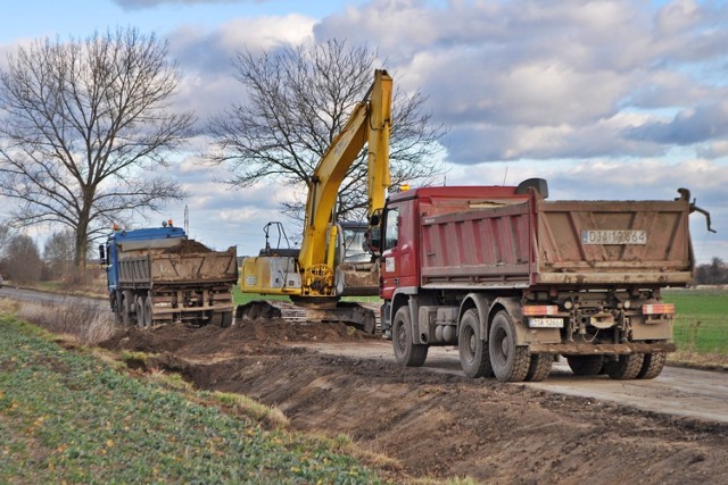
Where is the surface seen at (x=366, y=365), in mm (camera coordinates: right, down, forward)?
(51, 2221, 20828)

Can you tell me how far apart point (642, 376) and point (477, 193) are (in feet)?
14.6

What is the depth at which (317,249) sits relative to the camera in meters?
28.8

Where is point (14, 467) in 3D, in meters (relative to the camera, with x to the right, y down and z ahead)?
(-2.94, 1.90, 9.70)

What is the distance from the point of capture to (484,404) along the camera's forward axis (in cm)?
1438

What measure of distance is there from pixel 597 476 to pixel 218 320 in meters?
23.1

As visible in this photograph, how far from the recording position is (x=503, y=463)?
1223 centimetres

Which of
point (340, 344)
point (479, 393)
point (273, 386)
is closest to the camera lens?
point (479, 393)

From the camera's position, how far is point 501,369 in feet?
54.2

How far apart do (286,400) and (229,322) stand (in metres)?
13.9

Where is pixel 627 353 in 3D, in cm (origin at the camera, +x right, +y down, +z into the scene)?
(368, 156, 1611)

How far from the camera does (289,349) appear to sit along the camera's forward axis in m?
25.0

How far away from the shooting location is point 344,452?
42.7 ft

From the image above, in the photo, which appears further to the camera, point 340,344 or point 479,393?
point 340,344

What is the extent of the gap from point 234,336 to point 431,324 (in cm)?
1002

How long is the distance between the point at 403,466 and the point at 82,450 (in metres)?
4.18

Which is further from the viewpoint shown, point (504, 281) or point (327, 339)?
point (327, 339)

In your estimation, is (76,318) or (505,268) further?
(76,318)

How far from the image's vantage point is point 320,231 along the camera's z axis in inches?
1132

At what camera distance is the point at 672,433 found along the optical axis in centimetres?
1160

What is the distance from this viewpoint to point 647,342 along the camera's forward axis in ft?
53.9

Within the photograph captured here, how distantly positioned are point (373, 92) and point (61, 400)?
1254 centimetres

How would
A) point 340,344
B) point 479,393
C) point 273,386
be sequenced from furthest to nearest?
point 340,344 > point 273,386 > point 479,393
